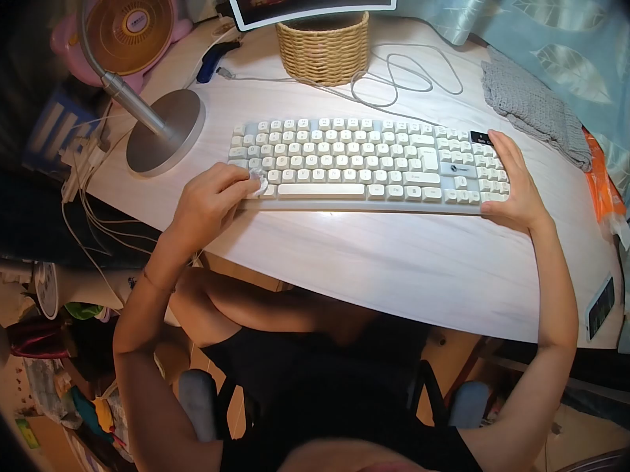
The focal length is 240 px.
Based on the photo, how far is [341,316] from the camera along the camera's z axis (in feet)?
1.68

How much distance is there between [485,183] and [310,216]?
9.65 inches

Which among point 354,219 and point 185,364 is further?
point 185,364

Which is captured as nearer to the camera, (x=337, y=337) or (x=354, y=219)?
(x=354, y=219)

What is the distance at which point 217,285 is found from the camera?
18.19 inches

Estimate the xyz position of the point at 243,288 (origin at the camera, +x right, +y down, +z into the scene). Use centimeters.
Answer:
(-14.6, 10.6, 47.0)

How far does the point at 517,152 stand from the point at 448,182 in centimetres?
14.0

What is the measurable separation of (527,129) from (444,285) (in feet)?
1.17

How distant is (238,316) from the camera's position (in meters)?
0.47

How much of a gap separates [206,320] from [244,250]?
267 mm

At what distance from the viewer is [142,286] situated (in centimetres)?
24.6

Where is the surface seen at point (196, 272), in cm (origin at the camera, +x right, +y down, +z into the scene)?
(-24.5, 7.6, 45.0)

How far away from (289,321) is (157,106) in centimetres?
52.8

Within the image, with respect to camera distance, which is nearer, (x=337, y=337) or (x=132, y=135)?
(x=132, y=135)

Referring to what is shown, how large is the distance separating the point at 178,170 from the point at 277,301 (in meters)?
0.32

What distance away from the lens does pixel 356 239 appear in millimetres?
286

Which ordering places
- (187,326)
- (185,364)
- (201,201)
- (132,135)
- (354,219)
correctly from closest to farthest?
(201,201), (354,219), (132,135), (187,326), (185,364)

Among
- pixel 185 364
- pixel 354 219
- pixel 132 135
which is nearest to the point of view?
pixel 354 219

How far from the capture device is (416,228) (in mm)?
281

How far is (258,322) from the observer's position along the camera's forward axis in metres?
0.48

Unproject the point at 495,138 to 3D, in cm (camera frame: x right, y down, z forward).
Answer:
(25.6, -14.0, 25.2)

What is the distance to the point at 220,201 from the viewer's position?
0.770 feet

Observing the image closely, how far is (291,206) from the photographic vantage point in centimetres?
29.4
